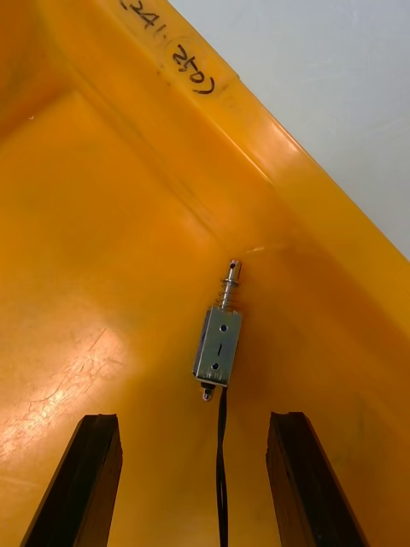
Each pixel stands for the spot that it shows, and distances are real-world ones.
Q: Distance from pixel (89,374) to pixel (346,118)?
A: 17.7 centimetres
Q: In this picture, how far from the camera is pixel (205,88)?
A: 9.2 centimetres
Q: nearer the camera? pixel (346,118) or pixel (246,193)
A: pixel (246,193)
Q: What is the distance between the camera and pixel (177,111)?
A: 10.1 centimetres
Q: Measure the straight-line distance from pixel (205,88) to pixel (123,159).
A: 7.4 centimetres
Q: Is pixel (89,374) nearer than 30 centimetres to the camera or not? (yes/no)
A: yes
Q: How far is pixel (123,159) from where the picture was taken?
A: 15.7 centimetres
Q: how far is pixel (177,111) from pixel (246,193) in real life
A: 3.2 centimetres
